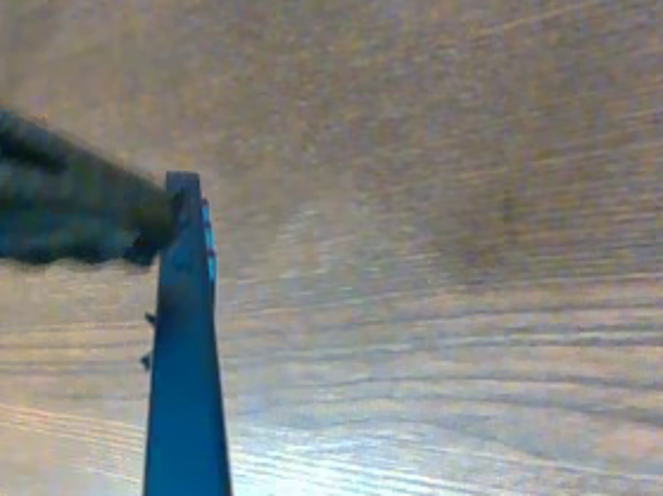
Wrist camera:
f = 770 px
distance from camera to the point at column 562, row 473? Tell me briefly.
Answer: The point at column 562, row 473 lies at roughly 19.8 centimeters from the camera.
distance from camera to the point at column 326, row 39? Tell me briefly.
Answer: The point at column 326, row 39 lies at roughly 24.3 centimeters from the camera.
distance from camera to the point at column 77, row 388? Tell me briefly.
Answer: The point at column 77, row 388 lies at roughly 31.1 centimeters from the camera.
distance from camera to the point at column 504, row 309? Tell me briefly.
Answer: The point at column 504, row 309 lies at roughly 20.8 centimeters from the camera.
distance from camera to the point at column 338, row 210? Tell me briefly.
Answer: The point at column 338, row 210 lies at roughly 23.8 centimeters from the camera.
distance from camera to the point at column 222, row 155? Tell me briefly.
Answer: The point at column 222, row 155 lies at roughly 26.7 centimeters from the camera.
